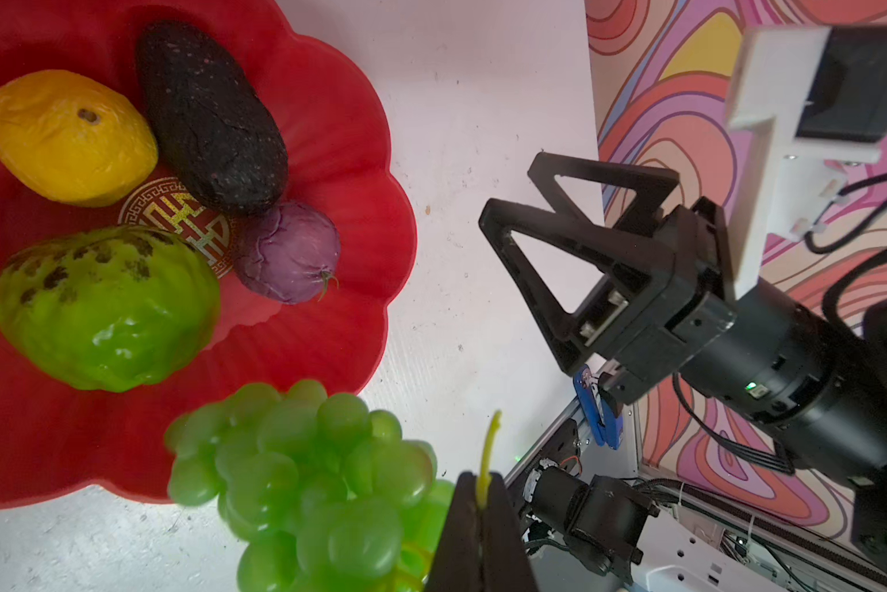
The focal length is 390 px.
### What would you say the width of the purple ball near (287, 244) is (inches)? No need to be exact. Answer in a sentence.
The breadth of the purple ball near (287, 244) is about 2 in.

### Quick one: depth of the blackish avocado near (211, 121) (inches)? No need to be exact. Answer in a sentence.
The blackish avocado near (211, 121) is at a depth of 7 in.

### How long would a straight line from the yellow fruit near (69, 136) to the purple ball near (287, 244) be (inches)? No need to be exact. Answer in a sentence.
The distance of the yellow fruit near (69, 136) from the purple ball near (287, 244) is about 4 in.

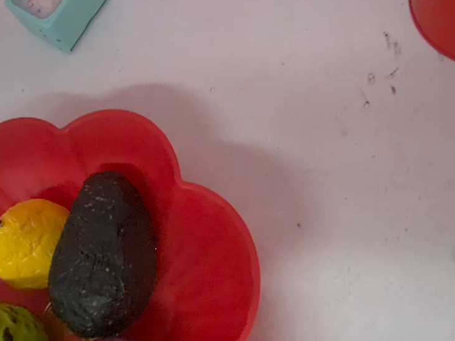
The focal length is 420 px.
### What would you say the width of the avocado near (103, 262) is (inches)? No need to be exact. Answer in a sentence.
The breadth of the avocado near (103, 262) is about 2 in.

### Quick one: depth of the avocado near (103, 262) (inches)? No need to be exact. Answer in a sentence.
The avocado near (103, 262) is at a depth of 9 in.

### How long would a straight line from the avocado near (103, 262) to the yellow fruit near (24, 238) be (inches)? No need to be exact. Answer in a sentence.
The distance of the avocado near (103, 262) from the yellow fruit near (24, 238) is about 2 in.

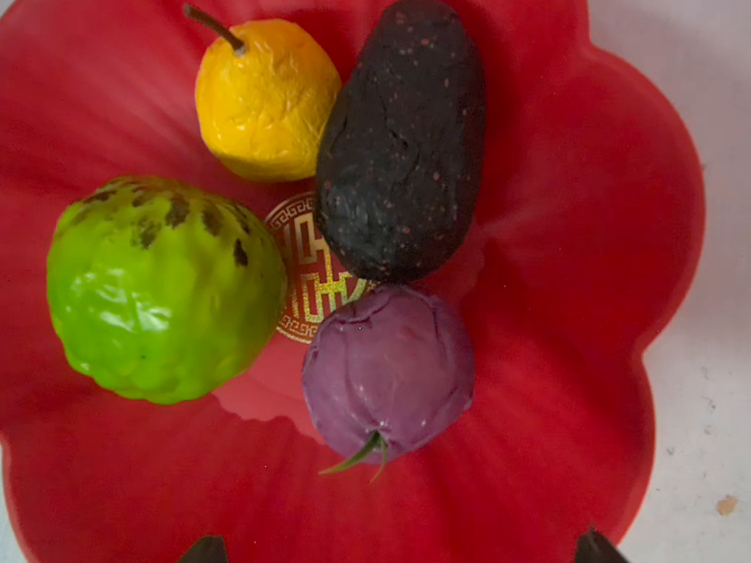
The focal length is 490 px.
### Quick one: depth of the small yellow fruit near (270, 79) (inches)? No need to be exact. Answer in a sentence.
The small yellow fruit near (270, 79) is at a depth of 6 in.

### How long would a straight line from the purple ball near (391, 361) to the small yellow fruit near (270, 79) be (inches)? No need to be exact. Answer in a sentence.
The distance of the purple ball near (391, 361) from the small yellow fruit near (270, 79) is about 4 in.

